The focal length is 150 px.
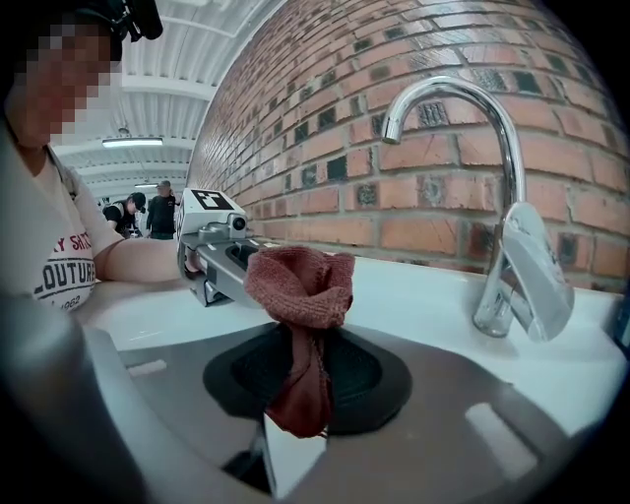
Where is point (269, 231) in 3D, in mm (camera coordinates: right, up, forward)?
(-142, 56, 457)

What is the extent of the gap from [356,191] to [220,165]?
2.989ft

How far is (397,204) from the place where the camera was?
0.207m

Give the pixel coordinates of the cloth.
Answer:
(300, 315)

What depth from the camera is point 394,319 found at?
0.147 m

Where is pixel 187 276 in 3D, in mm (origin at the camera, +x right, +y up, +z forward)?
(-164, -35, 157)

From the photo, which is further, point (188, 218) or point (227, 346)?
point (188, 218)

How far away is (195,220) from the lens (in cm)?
14.8

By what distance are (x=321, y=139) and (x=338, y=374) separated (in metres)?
0.375

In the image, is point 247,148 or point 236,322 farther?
point 247,148

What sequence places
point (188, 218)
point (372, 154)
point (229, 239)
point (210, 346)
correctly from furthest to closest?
point (372, 154) > point (229, 239) > point (188, 218) > point (210, 346)

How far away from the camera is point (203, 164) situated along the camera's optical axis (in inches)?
47.04

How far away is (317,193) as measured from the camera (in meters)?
0.308

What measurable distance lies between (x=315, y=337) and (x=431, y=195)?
0.228 m

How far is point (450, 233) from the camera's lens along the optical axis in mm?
163

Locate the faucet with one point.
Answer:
[507, 187]

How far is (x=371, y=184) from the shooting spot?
0.752 ft

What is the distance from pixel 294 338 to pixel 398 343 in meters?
0.065

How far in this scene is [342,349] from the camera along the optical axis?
0.077 m
